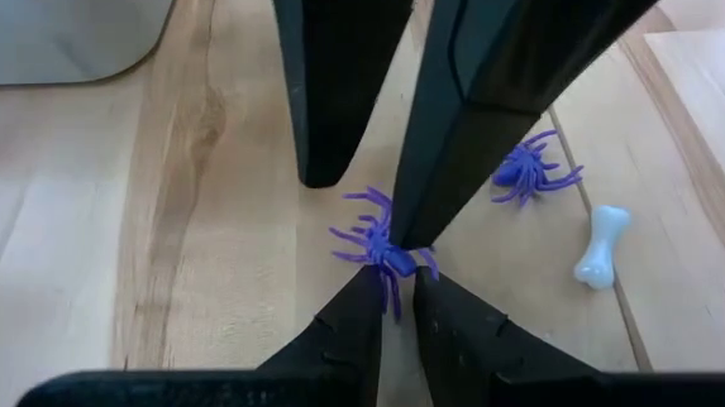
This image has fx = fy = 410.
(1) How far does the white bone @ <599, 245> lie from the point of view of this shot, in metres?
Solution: 0.111 metres
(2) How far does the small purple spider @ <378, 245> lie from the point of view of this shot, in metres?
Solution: 0.115 metres
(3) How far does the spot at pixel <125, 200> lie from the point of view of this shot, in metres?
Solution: 0.128 metres
